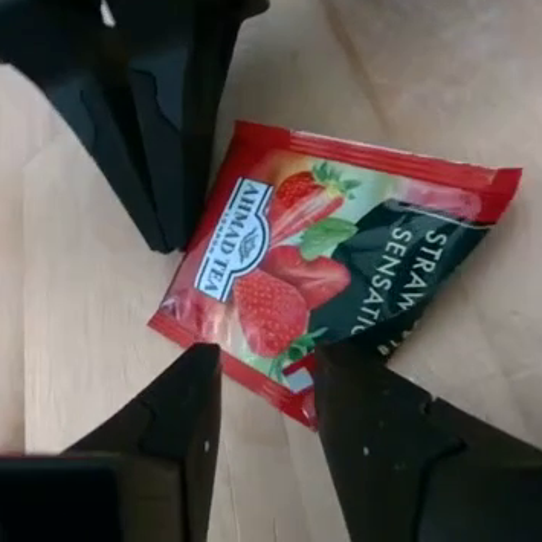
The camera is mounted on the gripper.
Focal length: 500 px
Question for the scene: gripper goes 1.6 cm ahead in its facing direction — is the white logo still beyond it?
[A] No
[B] Yes
B
lateral delta fingertips to the white logo
(Unit: cm)
0.5 cm left
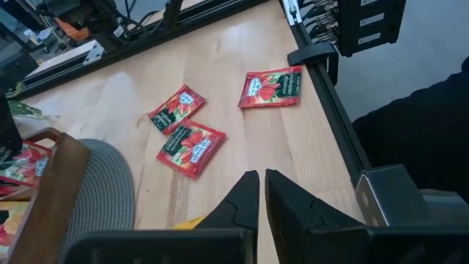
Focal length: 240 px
Question for the scene: gripper goes 19 cm ahead in its facing direction — is the wooden tray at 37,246 still beyond it?
[A] Yes
[B] No
B
lateral delta fingertips to the wooden tray
[A] 22.4 cm right
[B] 22.4 cm left
B
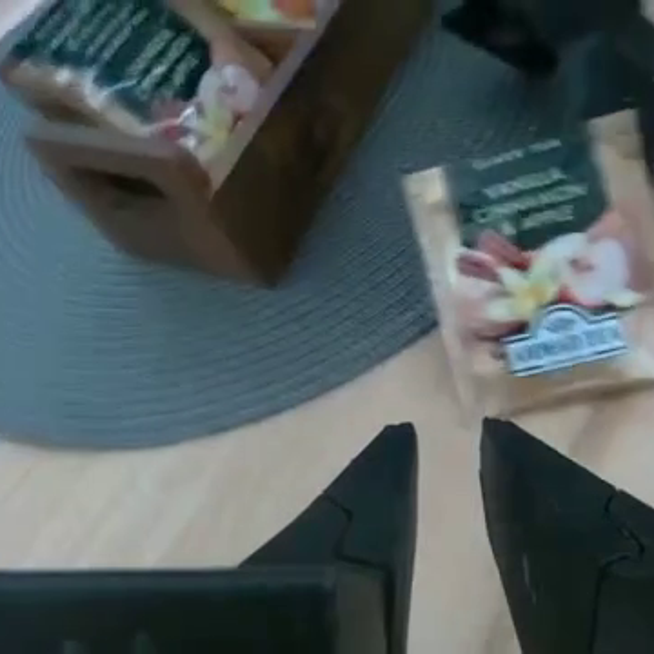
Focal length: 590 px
Question for the scene: gripper goes 10 cm ahead in its facing direction — is the dark green label at 525,191 still beyond it?
[A] No
[B] Yes
A
lateral delta fingertips to the dark green label at 525,191
[A] 2.8 cm right
[B] 2.8 cm left
A
